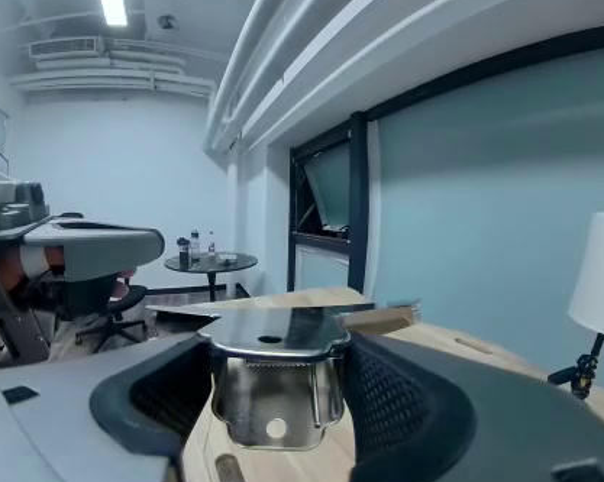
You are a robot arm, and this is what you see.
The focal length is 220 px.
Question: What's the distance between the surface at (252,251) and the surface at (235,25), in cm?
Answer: 264.2

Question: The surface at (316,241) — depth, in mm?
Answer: 1873

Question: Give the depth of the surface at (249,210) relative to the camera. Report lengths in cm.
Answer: 251.8

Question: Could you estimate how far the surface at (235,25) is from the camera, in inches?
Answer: 67.2

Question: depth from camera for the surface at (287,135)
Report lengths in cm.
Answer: 175.5

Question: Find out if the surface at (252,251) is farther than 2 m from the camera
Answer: Yes

